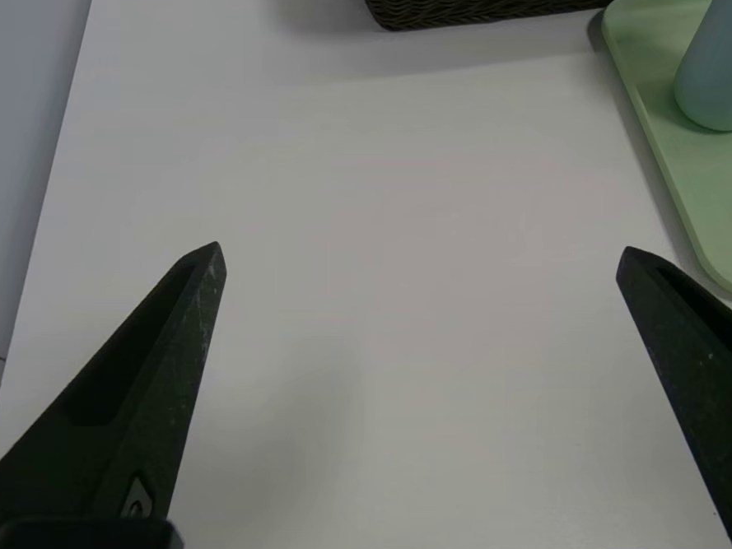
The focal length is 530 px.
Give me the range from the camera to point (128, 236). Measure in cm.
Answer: It's 36.6 cm away.
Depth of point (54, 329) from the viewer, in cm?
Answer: Approximately 33.9 cm.
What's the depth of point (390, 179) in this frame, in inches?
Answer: 14.5 in from the camera.
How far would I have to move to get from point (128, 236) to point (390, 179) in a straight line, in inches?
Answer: Best guess: 7.2 in.
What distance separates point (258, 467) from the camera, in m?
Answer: The depth is 0.287 m.
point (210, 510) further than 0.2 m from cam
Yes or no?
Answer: Yes.
